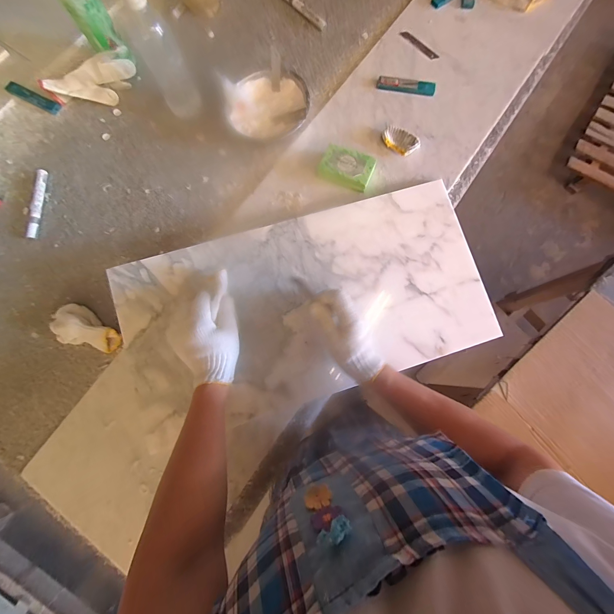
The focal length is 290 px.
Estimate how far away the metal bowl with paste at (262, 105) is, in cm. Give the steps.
Opposite edges: (226, 105), (309, 105)
Real size ≈ 16.2 cm
Size in pixels = 309 − 226 = 83 px
Distance = focal length × real size ÷ size in pixels = 290 × 16.2 ÷ 83 = 56.6 cm
